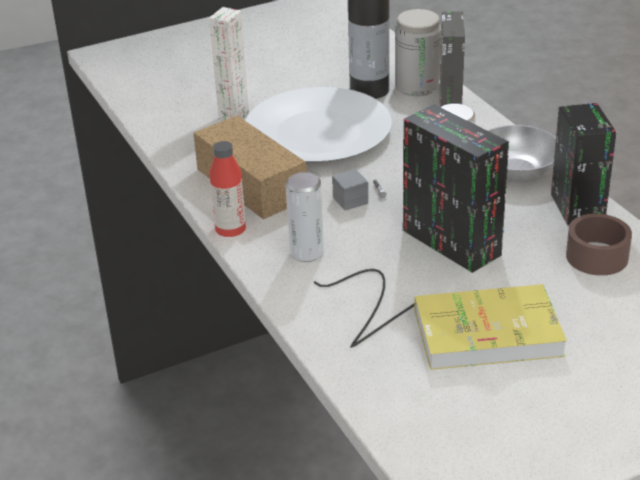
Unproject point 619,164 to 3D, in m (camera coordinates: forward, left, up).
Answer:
(3.732, -0.928, 0.234)

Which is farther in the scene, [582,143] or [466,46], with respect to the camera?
[466,46]

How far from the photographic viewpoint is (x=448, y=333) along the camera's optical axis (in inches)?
65.08

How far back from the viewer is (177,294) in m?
2.93

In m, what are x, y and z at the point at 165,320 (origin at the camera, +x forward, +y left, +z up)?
(2.950, 0.379, -0.197)

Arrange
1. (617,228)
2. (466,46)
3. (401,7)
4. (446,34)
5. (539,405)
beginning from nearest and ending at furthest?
(539,405) < (617,228) < (446,34) < (466,46) < (401,7)

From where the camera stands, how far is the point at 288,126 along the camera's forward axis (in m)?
2.18

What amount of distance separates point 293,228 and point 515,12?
306.1cm

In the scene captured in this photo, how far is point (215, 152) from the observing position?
1832mm

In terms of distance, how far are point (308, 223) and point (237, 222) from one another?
0.485 feet

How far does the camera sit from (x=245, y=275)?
182.4cm

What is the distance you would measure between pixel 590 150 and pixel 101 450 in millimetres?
1484

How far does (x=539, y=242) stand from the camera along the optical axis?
6.123ft

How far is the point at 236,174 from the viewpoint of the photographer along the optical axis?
6.074 ft

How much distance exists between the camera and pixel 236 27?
2.10 meters

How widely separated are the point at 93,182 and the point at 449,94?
90.4 cm

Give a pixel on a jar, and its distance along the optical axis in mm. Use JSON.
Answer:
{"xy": [417, 52], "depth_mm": 2199}

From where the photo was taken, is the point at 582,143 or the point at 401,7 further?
the point at 401,7
